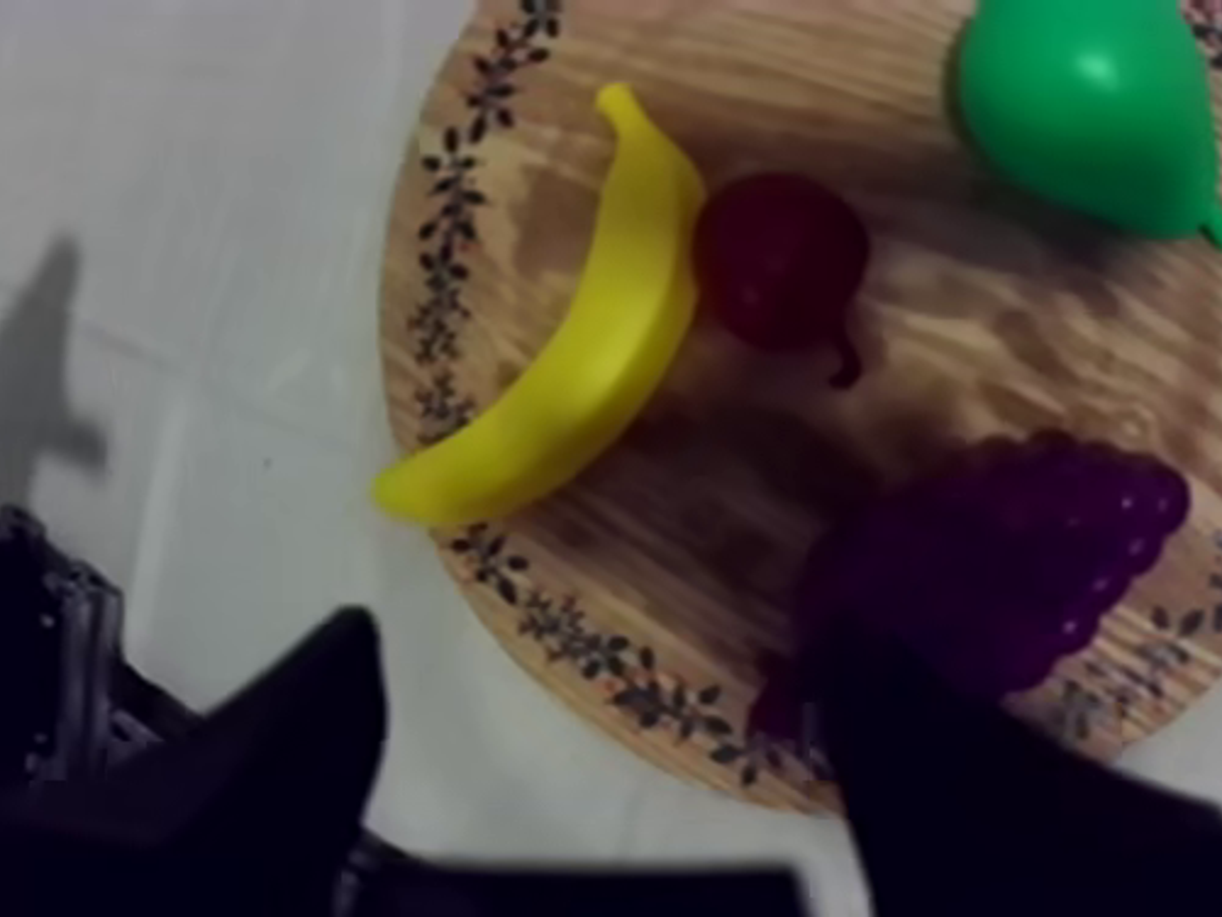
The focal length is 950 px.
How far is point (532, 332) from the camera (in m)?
0.30
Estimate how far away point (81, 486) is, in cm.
38.1
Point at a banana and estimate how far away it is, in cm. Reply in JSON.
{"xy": [571, 403], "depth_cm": 26.0}
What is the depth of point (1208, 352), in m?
0.23
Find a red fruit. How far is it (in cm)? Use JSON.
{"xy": [781, 240], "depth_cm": 23.6}
